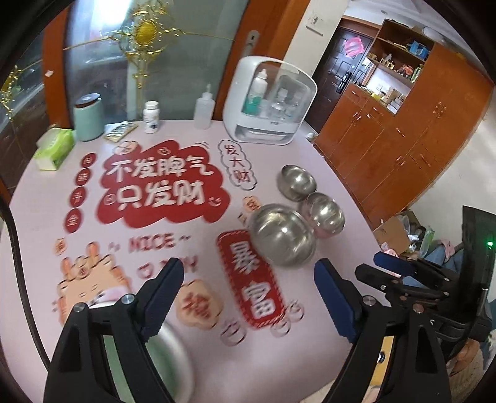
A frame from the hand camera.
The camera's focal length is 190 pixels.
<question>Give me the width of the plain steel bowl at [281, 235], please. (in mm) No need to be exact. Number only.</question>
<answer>152</answer>
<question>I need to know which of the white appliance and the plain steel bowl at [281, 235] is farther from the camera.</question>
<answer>white appliance</answer>
